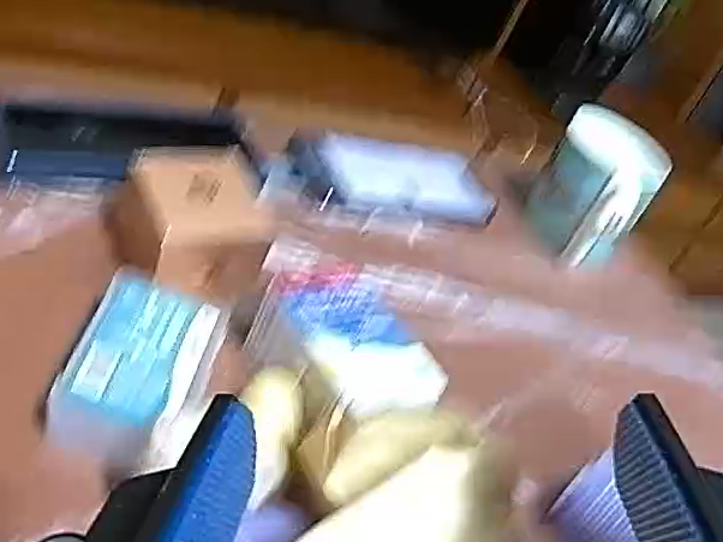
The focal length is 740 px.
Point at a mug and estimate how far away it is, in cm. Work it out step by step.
Position in the image: (608, 171)
Edge pixels: (549, 160), (638, 219)
Apparent size = sqrt((638 - 549)^2 + (219 - 160)^2) = 107 px
Actual size: about 7.7 cm
Distance = focal length * actual size / apparent size = 740 * 7.7 / 107 = 53.3 cm
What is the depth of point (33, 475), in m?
0.234
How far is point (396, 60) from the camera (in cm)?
155.0
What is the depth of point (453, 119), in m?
1.452
